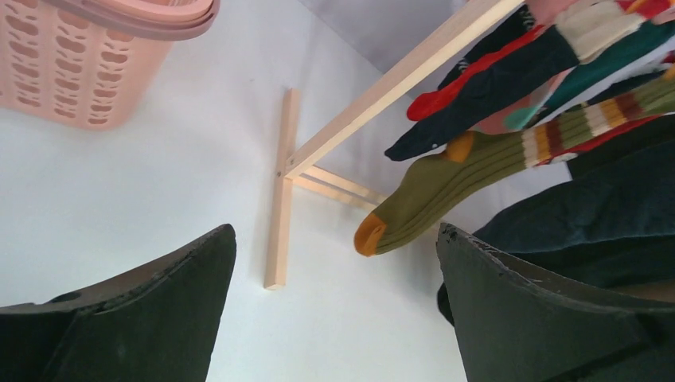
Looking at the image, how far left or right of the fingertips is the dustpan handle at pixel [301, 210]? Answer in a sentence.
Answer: I can't tell, because I don't see any dustpan handle.
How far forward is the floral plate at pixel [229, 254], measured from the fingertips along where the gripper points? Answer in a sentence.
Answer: I don't see any floral plate in this image.
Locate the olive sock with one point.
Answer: [446, 171]
